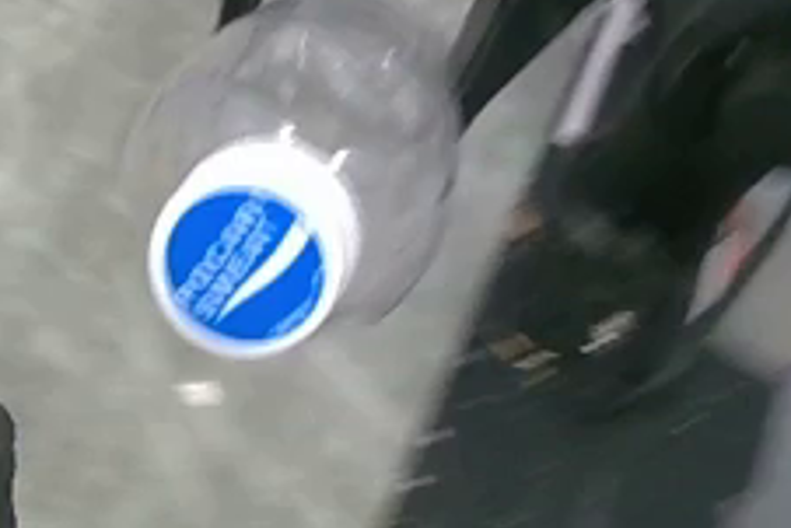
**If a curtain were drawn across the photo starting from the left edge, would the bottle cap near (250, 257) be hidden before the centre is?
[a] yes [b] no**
[a] yes

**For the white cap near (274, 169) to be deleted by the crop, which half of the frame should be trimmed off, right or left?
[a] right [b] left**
[b] left

